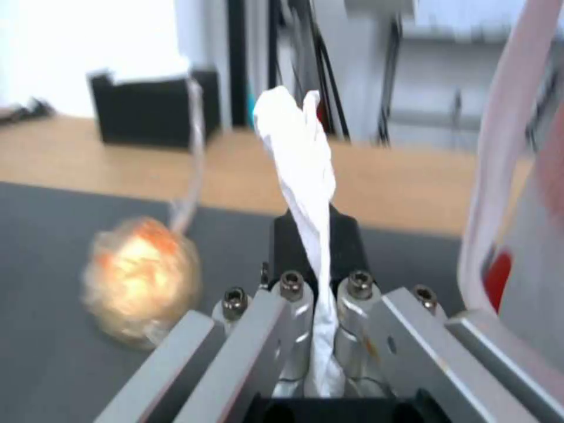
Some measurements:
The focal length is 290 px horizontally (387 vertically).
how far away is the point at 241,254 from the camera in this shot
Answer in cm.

31.1

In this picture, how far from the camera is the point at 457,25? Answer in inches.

85.8

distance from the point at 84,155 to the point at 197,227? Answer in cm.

27.9

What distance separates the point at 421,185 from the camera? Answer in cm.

41.9

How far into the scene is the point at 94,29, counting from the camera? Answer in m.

0.593

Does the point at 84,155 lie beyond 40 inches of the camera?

nope

